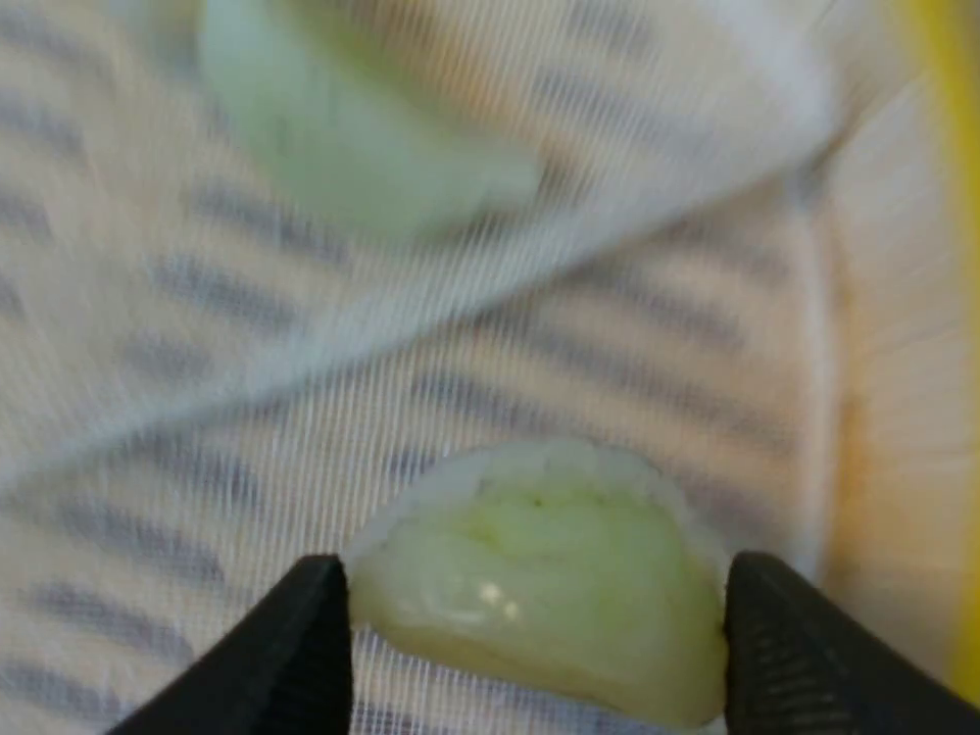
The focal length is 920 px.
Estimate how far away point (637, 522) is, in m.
0.113
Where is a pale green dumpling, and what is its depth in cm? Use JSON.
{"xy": [547, 573], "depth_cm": 10.7}
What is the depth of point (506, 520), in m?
0.112
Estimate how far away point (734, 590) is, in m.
0.111
